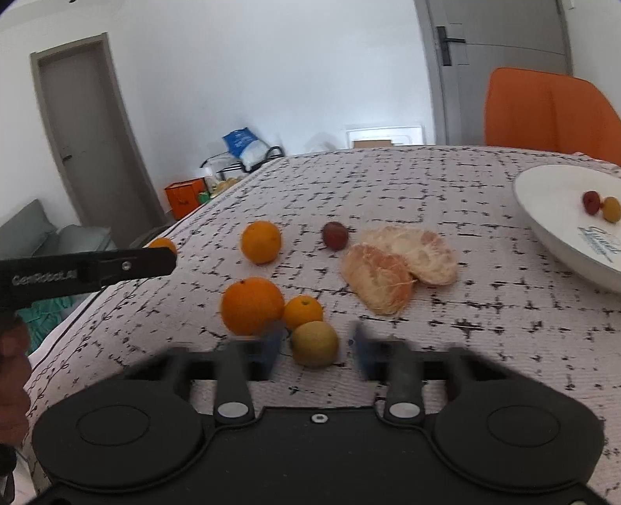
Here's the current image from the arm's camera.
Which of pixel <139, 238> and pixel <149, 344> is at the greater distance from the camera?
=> pixel <139, 238>
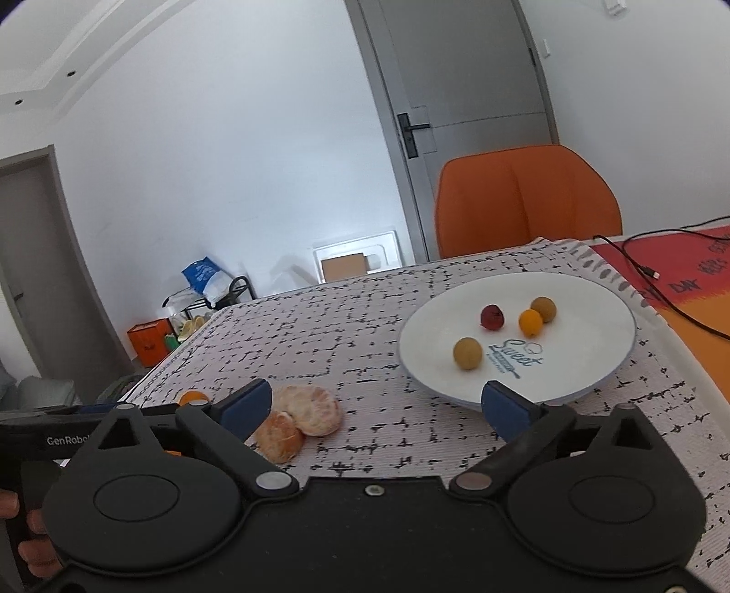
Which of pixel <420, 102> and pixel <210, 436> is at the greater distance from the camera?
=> pixel <420, 102>
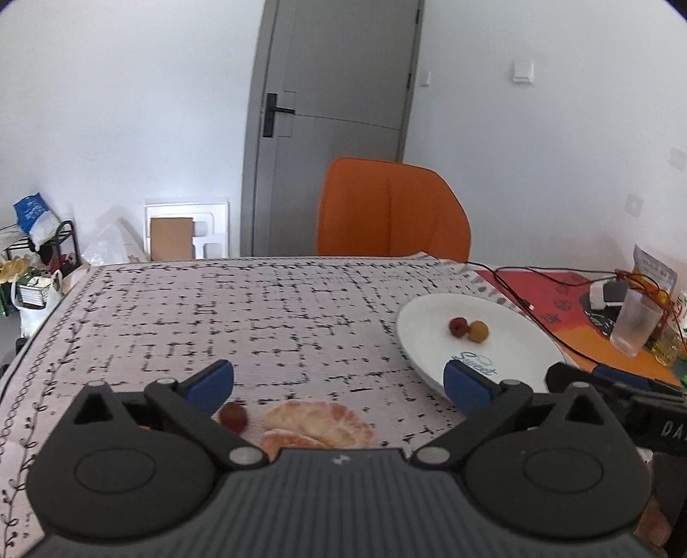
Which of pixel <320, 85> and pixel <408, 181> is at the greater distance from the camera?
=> pixel <320, 85>
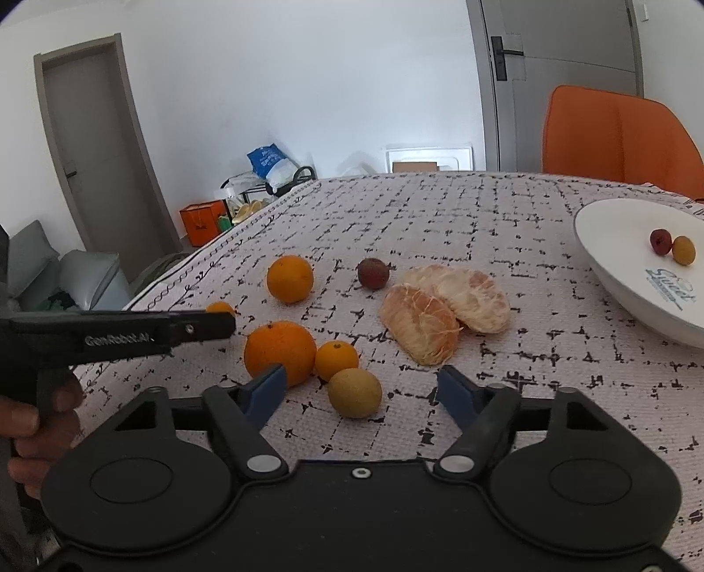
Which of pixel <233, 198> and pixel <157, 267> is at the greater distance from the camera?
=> pixel <157, 267>
